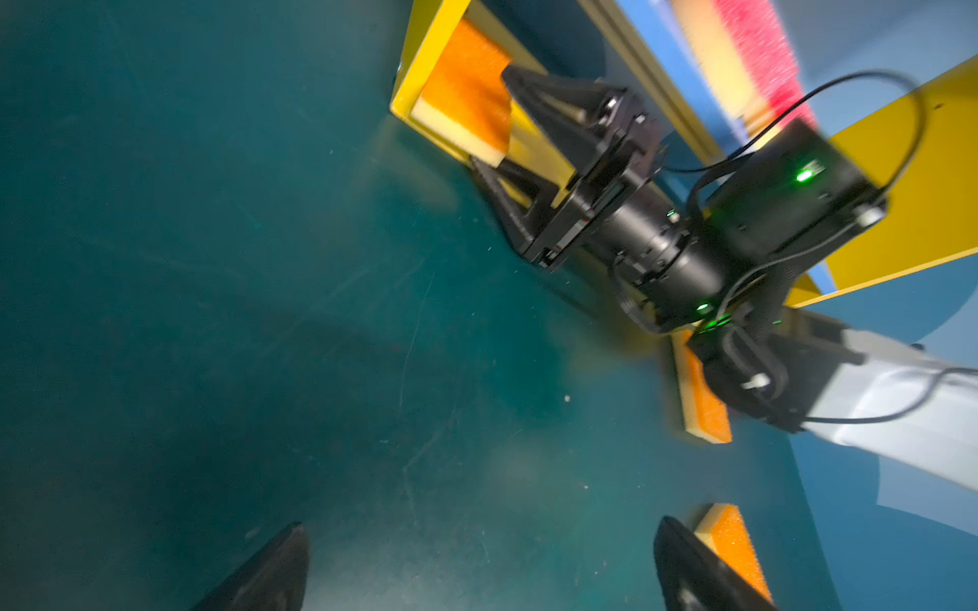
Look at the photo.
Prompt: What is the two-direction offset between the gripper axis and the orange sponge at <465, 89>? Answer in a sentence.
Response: To line the gripper up with the orange sponge at <465, 89> in its own frame, it should move 0.8 cm left and 12.4 cm up.

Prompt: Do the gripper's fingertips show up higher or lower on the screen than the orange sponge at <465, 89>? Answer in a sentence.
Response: The gripper's fingertips are lower in the shot.

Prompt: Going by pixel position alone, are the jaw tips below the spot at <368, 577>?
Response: No.

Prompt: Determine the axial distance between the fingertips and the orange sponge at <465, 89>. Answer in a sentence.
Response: The axial distance from the jaws to the orange sponge at <465, 89> is 23.1 cm.

